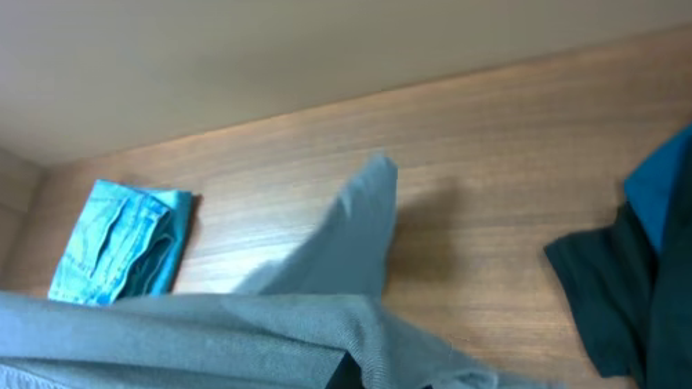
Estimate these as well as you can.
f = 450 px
(1) Work out whether the spot at pixel column 426, row 328 or the spot at pixel column 275, row 101 is the more distant one.
Solution: the spot at pixel column 275, row 101
(2) When you look at this photo, can you tell me which of the two, the spot at pixel column 684, row 244 or the spot at pixel column 486, row 228, is positioned farther away from the camera that took it?
Solution: the spot at pixel column 486, row 228
(3) Work out how far the spot at pixel column 543, row 265 is from the camera's viewpoint. Answer in m.
Solution: 0.482 metres
